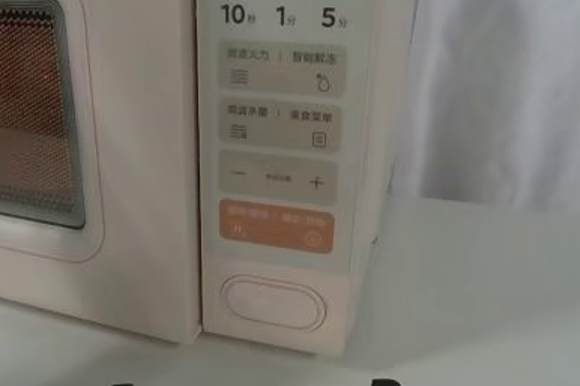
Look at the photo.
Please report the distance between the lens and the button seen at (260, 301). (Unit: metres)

Around 0.318 metres.

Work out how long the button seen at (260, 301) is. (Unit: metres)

Roughly 0.057 metres at its longest.

